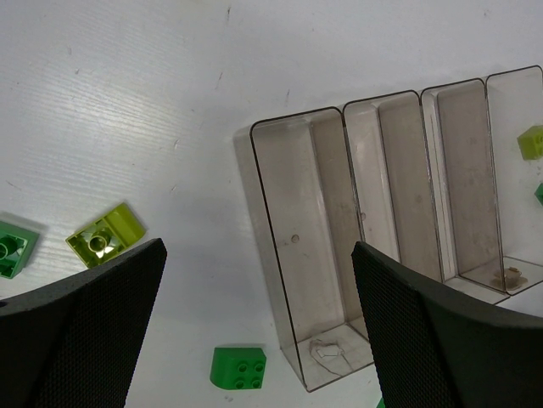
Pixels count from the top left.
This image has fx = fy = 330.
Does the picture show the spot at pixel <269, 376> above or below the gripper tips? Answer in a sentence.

In the picture, the spot at pixel <269, 376> is below the gripper tips.

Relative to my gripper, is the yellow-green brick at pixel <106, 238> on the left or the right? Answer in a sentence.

For alignment with the yellow-green brick at pixel <106, 238>, the direction of travel is left.

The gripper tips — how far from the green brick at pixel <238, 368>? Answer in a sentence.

The green brick at pixel <238, 368> lies roughly 0.199 m from the fingertips.

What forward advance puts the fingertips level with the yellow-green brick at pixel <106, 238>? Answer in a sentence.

The gripper's remaining advance to be level with the yellow-green brick at pixel <106, 238> is 0.061 m.

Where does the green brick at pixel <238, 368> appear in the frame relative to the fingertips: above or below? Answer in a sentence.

The green brick at pixel <238, 368> appears below the fingertips in the frame.

